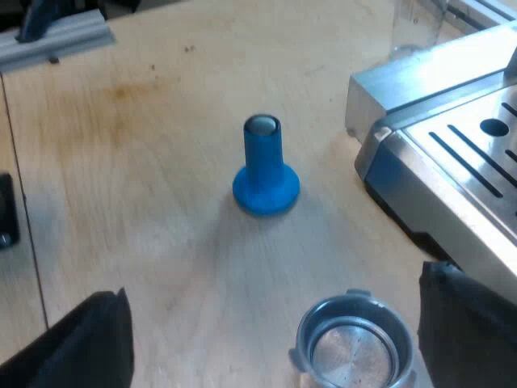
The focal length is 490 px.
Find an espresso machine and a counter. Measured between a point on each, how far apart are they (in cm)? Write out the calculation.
Espresso machine: at (452, 178), depth ≈ 30.5 cm
Counter: at (145, 202), depth ≈ 37.8 cm
Offset across the image ≈ 20.7 cm
Depth offset = 37.8 − 30.5 = 7.3 cm
Straight-line distance = √(offset across the image² + depth offset²) = √(20.7² + 7.3²) = 21.9 cm
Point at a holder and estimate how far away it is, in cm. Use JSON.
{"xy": [354, 339], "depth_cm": 28.0}
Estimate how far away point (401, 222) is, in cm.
35.5
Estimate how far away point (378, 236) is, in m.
0.348
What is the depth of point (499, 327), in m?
0.077
